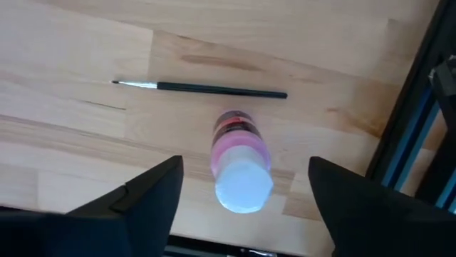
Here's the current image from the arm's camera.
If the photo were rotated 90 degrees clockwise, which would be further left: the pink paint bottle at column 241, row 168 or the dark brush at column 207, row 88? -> the pink paint bottle
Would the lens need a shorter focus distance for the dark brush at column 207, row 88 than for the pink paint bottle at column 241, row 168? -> no
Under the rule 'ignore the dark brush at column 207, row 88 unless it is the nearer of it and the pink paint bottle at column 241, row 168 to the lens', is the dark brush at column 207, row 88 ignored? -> yes
